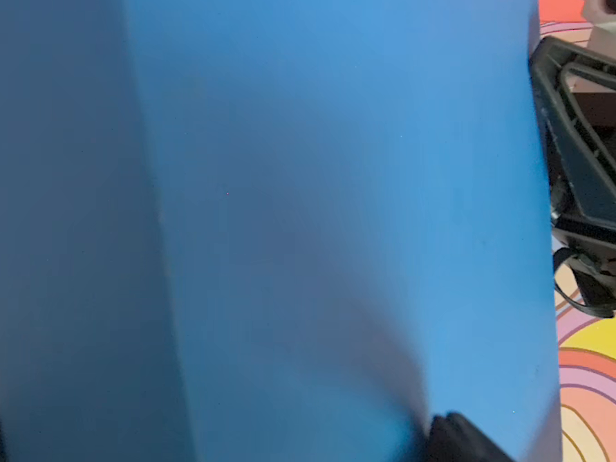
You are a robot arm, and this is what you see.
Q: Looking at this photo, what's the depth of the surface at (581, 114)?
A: 23.8 centimeters, roughly.
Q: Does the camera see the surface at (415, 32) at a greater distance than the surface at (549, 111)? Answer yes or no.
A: no
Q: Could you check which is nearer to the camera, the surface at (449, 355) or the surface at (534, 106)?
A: The surface at (449, 355) is nearer.
